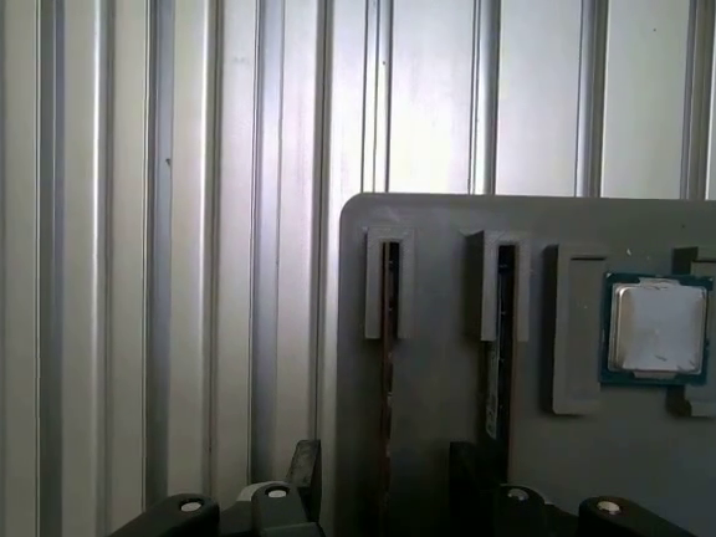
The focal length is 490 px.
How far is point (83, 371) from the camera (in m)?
0.180
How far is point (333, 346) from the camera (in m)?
0.179
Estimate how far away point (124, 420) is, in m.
0.181
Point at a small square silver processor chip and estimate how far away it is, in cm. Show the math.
Pixel: (658, 316)
Opposite edges: (654, 378), (661, 279)
Size in pixels = √((661 − 654)² + (378 − 279)²) = 99 px
Actual size ≈ 3.3 cm
Distance = focal length × actual size ÷ size in pixels = 490 × 3.3 ÷ 99 = 16.3 cm
